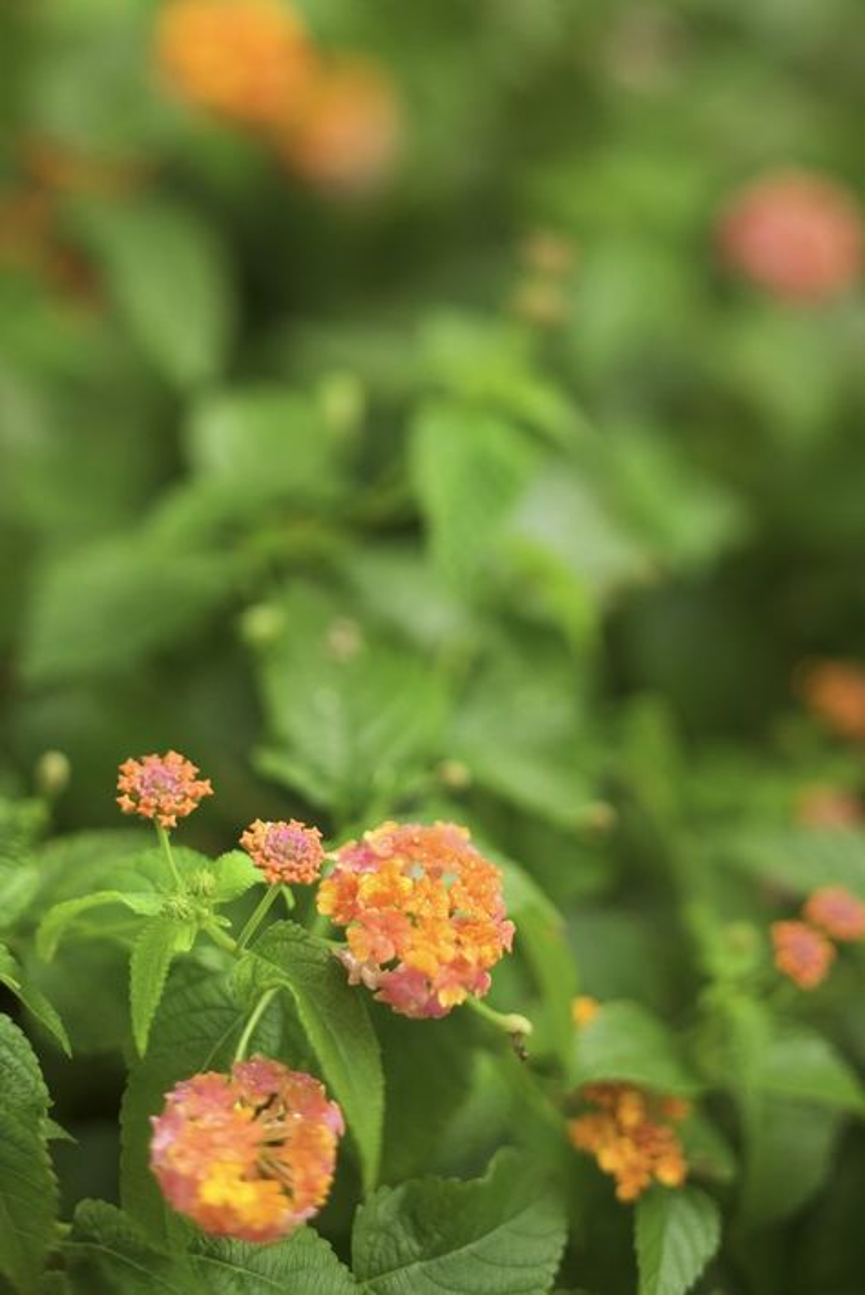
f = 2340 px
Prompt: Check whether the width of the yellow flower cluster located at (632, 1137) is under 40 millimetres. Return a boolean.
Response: True

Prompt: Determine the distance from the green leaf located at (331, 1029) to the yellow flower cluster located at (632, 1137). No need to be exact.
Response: About 85 millimetres.

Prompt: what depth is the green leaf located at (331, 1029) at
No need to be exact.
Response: About 406 millimetres.

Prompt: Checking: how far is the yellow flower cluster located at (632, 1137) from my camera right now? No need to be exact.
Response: About 462 millimetres.

